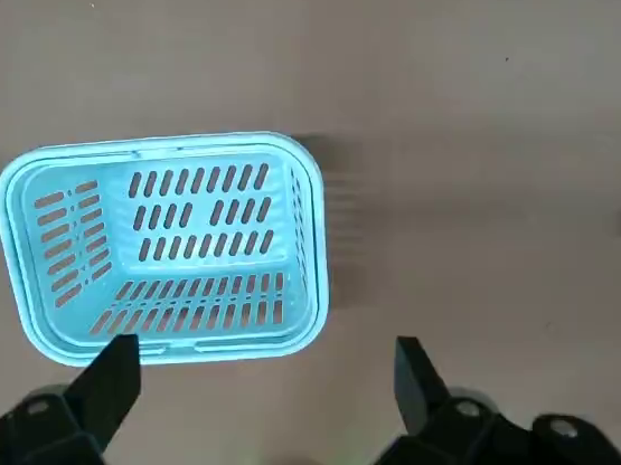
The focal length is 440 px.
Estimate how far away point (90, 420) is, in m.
0.109
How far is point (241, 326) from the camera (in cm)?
48.9
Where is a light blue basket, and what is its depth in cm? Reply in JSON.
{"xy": [182, 242], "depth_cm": 61.8}
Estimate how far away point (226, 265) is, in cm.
62.2
